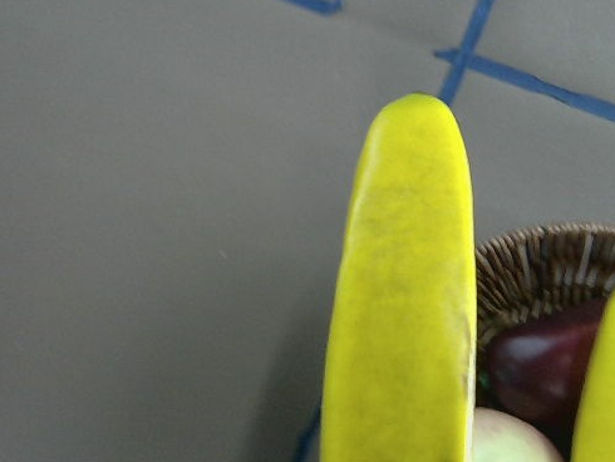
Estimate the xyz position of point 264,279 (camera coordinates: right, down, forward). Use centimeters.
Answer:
(-2.8, 3.1, 38.0)

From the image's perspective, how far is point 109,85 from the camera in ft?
1.34

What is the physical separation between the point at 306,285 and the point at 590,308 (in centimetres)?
16.8

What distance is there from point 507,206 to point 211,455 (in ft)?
0.81

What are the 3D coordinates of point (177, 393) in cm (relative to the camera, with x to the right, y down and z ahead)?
(-8.5, 10.7, 38.7)

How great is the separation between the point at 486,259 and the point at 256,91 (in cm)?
18.6

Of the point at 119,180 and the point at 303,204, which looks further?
the point at 119,180

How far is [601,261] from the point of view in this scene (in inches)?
12.20

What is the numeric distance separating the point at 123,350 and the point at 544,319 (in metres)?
0.27

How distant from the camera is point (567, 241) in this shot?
0.31 m

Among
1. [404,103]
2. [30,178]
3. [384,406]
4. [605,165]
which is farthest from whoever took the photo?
[30,178]

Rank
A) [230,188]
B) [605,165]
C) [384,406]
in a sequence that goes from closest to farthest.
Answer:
[384,406] → [605,165] → [230,188]

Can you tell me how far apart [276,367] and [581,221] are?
0.21 m

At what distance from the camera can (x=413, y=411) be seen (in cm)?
11.4

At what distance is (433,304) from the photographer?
0.390 ft

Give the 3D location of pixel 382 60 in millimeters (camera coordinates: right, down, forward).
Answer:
(48, -110, 371)

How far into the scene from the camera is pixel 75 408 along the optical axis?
0.40m

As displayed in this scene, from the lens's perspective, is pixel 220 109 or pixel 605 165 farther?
pixel 220 109

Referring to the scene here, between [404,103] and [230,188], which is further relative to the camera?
[230,188]

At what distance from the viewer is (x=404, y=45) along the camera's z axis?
0.37 meters

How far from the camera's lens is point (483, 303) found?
1.086 feet

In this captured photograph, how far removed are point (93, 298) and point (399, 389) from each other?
13.02 inches

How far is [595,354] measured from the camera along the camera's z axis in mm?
258
